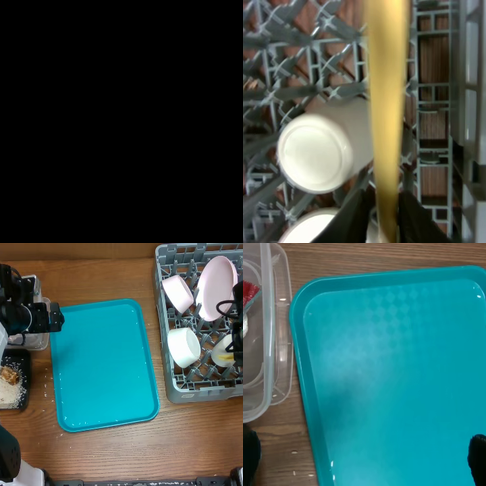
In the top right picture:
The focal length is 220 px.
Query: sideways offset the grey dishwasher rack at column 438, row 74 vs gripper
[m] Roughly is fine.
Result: 0.06 meters to the right.
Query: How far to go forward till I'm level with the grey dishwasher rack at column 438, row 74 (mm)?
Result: The grey dishwasher rack at column 438, row 74 is 166 millimeters ahead.
